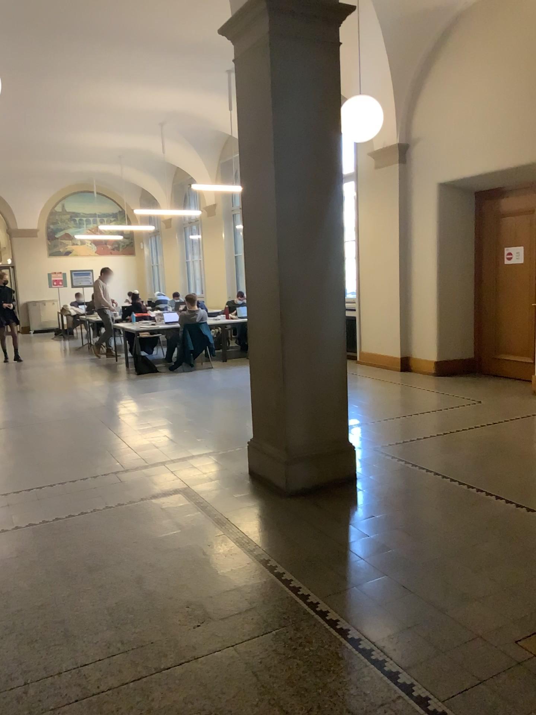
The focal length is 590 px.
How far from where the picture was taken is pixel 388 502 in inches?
153

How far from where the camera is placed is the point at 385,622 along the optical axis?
2.59 metres

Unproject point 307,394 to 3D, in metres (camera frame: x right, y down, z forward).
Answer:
(0.28, 0.31, 4.17)

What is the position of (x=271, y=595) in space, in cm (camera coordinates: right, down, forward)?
(2, 119, 287)

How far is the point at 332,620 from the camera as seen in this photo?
264cm

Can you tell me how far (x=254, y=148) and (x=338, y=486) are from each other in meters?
2.44

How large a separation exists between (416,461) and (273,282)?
1833 mm

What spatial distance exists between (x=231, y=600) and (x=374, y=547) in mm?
902

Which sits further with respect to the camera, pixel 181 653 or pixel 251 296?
pixel 251 296

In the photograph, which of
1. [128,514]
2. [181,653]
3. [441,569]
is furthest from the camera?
[128,514]

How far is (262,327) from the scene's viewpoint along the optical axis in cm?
415

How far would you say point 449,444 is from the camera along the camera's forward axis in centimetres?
497

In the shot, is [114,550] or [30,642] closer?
[30,642]

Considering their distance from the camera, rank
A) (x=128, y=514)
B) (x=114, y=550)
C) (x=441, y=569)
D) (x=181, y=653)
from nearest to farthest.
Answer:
1. (x=181, y=653)
2. (x=441, y=569)
3. (x=114, y=550)
4. (x=128, y=514)

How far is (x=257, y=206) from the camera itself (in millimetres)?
3977

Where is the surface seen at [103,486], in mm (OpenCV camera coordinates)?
(-1235, 1029, 4469)

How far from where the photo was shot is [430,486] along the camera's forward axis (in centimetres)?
414

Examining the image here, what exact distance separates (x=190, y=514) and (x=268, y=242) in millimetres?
1869

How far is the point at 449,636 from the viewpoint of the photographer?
2.48m

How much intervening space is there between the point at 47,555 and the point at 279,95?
3.19 m

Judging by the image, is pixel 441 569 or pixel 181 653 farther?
pixel 441 569

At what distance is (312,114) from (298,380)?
1808mm

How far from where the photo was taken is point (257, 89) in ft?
12.9
